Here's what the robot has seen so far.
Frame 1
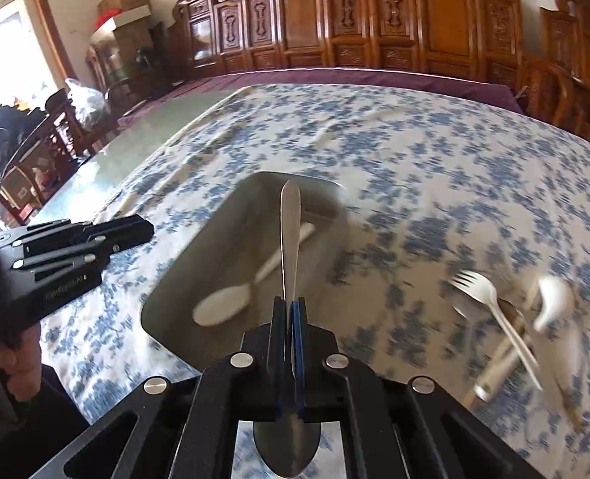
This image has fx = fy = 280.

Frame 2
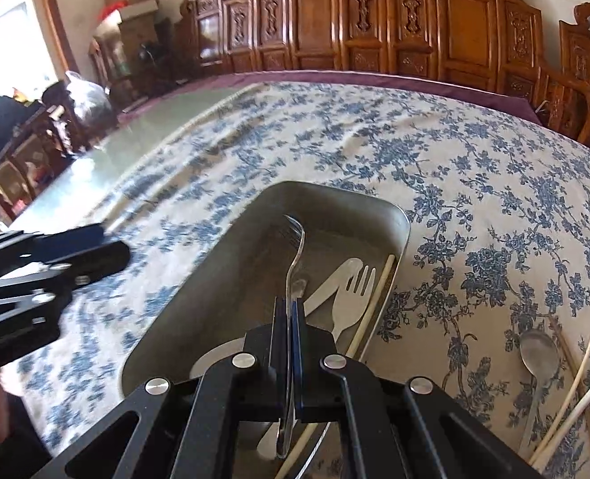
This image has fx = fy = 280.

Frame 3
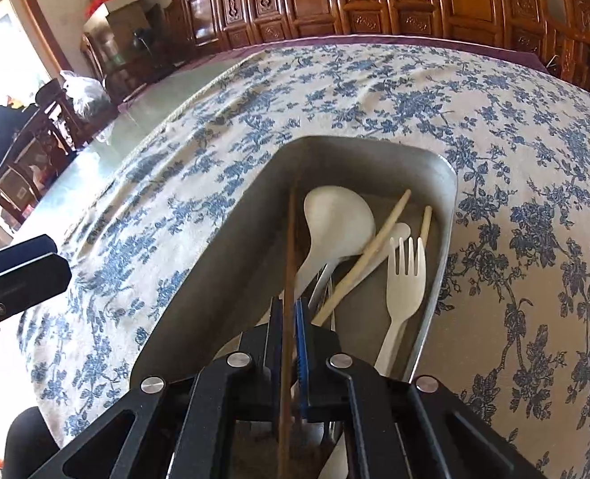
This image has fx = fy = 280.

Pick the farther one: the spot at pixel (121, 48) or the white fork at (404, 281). the spot at pixel (121, 48)
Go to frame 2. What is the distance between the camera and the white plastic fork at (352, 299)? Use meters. approx. 0.202 m
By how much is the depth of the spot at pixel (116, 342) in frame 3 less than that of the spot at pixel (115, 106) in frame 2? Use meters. 1.095 m
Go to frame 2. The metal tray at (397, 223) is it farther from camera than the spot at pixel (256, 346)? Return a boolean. true
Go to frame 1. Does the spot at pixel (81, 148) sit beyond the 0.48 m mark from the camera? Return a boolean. true
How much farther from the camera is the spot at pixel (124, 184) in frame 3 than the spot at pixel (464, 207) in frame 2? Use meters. 0.082 m
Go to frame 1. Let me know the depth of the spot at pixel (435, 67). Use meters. approx. 0.907 m
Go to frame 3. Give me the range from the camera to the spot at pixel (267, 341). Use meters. approx. 0.090 m
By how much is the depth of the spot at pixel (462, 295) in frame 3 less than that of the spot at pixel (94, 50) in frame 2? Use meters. 1.021 m
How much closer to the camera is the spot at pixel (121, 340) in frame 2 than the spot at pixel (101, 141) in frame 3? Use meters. 0.352 m
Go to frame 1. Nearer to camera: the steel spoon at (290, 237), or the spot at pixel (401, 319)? the steel spoon at (290, 237)
